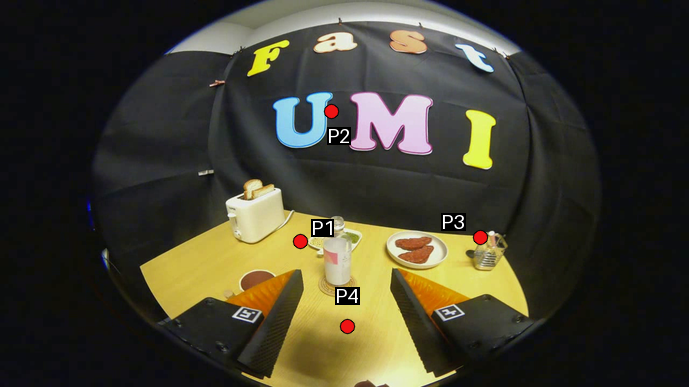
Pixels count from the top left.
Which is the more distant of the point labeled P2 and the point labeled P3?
the point labeled P2

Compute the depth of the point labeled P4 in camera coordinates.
249 mm

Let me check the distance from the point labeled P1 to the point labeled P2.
612 mm

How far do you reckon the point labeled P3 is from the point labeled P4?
607 mm

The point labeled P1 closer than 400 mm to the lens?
nope

